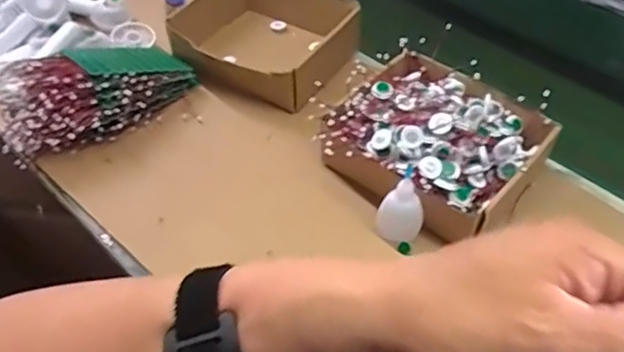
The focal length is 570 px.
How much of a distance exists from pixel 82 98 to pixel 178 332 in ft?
1.57

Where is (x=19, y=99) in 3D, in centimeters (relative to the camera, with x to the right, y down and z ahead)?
(-32.9, -8.7, 65.0)

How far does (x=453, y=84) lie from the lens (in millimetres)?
658

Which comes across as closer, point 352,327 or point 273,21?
point 352,327

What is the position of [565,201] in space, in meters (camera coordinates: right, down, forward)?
(0.291, 0.030, 0.644)

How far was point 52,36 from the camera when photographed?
0.79m

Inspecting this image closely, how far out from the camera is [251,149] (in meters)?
0.69

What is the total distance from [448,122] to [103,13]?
1.775 ft

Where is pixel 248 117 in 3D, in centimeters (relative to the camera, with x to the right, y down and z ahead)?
(-8.1, -7.6, 73.5)

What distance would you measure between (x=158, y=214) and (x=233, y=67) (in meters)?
0.22

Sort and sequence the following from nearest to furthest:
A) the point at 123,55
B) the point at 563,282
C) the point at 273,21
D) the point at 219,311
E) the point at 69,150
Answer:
the point at 563,282 < the point at 219,311 < the point at 69,150 < the point at 123,55 < the point at 273,21

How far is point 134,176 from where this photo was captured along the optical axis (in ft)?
2.19

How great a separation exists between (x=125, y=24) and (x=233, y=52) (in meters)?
0.16

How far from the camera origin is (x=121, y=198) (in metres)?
0.64

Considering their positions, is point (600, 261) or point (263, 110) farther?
point (263, 110)

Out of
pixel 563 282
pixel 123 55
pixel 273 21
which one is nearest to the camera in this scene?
pixel 563 282

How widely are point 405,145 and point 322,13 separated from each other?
0.30 metres

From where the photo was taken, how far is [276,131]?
0.72 metres

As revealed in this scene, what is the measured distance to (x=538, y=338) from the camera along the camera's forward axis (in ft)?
0.63

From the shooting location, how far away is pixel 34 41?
801mm

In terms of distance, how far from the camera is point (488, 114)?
63.1 cm

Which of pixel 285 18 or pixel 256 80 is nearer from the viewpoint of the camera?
pixel 256 80
